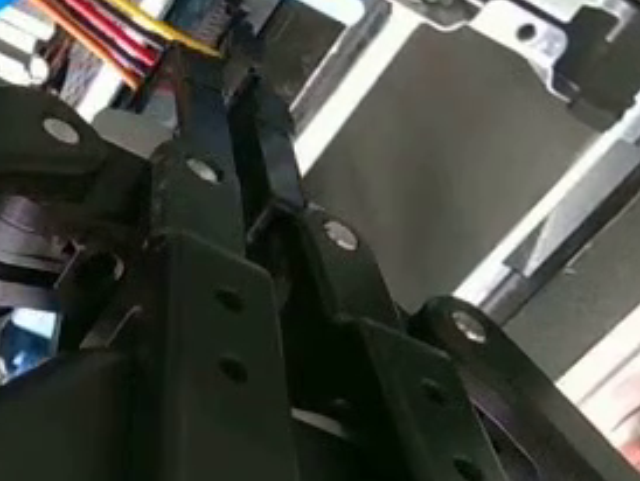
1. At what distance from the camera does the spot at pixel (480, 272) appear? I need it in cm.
About 18.5 cm.
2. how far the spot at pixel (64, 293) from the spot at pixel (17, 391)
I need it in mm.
About 33 mm.
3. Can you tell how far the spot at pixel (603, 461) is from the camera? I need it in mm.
About 116 mm.
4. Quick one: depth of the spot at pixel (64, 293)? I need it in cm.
About 11.1 cm.
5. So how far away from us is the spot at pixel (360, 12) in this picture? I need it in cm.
About 15.3 cm.
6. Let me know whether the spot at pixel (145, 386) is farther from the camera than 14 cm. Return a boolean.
False
